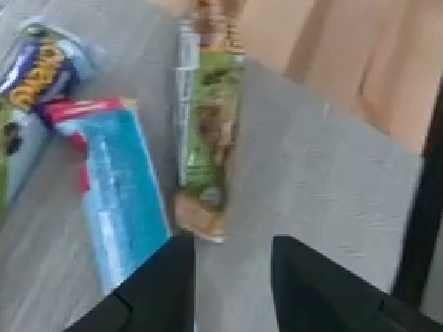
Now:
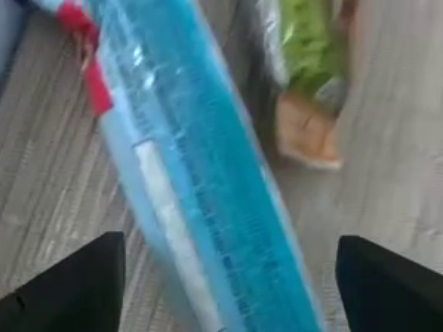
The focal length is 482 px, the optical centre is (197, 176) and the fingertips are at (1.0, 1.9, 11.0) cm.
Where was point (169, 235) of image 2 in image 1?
[111, 262]
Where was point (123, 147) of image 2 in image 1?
[92, 211]
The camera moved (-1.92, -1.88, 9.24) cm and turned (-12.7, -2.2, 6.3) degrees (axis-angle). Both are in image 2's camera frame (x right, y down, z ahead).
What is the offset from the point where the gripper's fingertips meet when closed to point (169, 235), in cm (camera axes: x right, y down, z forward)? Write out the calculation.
In image 1: (111, 262)
Lens distortion: small
With the camera's turn undone = (111, 262) rotated by (12.7, 2.2, -6.3) degrees = (135, 162)
Disparity in y = 162 - 235 = -73 px
Pixels from centre = 162 - 176 = -14 px
Depth = (focal length * move down - pixels from centre * move ahead) / disparity = (482 * (-1.88) - (-14) * 9.24) / (-73) = (-906.16 - (-129.36)) / (-73) = -776.8 / (-73) = 10.6 cm
Right of the camera = (x - centre x) * depth / focal length = (169 - 197) * 10.6 / 482 = -0.6 cm
Down from the camera = (y - centre y) * depth / focal length = (235 - 176) * 10.6 / 482 = 1.3 cm
Offset = (right, down, depth) - fingertips = (-0.6, 1.3, 10.6) - (1.0, 1.9, 11.0) = (-1.6, -0.6, -0.4) cm
If I closed now, would that point be between the fingertips? yes
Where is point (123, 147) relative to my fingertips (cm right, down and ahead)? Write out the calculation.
In image 1: (92, 211)
Lens distortion: small
With the camera's turn undone = (92, 211) rotated by (12.7, 2.2, -6.3) degrees = (109, 114)
Disparity in y = 114 - 147 = -33 px
Pixels from centre = 114 - 176 = -62 px
Depth = (focal length * move down - pixels from centre * move ahead) / disparity = (482 * (-1.88) - (-62) * 9.24) / (-33) = (-906.16 - (-572.88)) / (-33) = -333.28 / (-33) = 10.1 cm
Right of the camera = (x - centre x) * depth / focal length = (123 - 197) * 10.1 / 482 = -1.6 cm
Down from the camera = (y - centre y) * depth / focal length = (147 - 176) * 10.1 / 482 = -0.6 cm
Offset = (right, down, depth) - fingertips = (-1.6, -0.6, 10.1) - (1.0, 1.9, 11.0) = (-2.6, -2.5, -0.9) cm
If I closed now, would that point be between the fingertips? no
